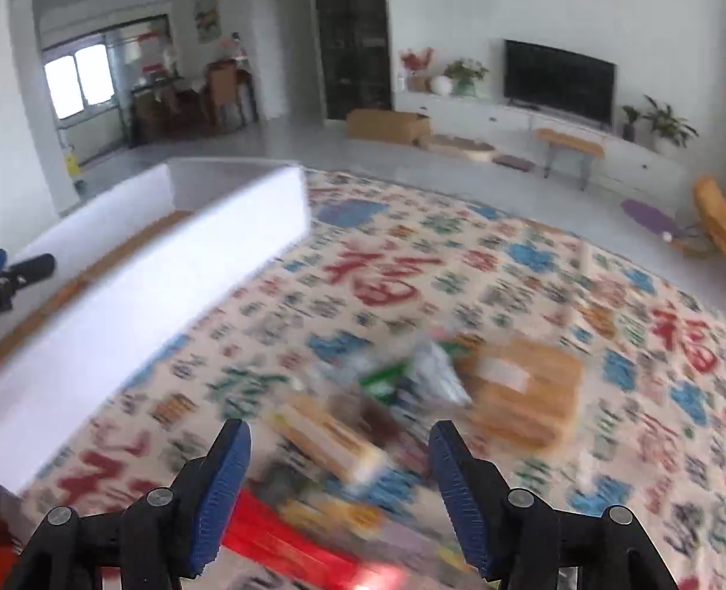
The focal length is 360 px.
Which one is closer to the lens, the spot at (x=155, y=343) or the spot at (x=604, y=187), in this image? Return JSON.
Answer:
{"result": "spot at (x=155, y=343)"}
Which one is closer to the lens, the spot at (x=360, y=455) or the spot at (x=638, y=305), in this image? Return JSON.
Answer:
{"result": "spot at (x=360, y=455)"}
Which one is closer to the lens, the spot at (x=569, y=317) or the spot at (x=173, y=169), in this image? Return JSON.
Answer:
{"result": "spot at (x=569, y=317)"}
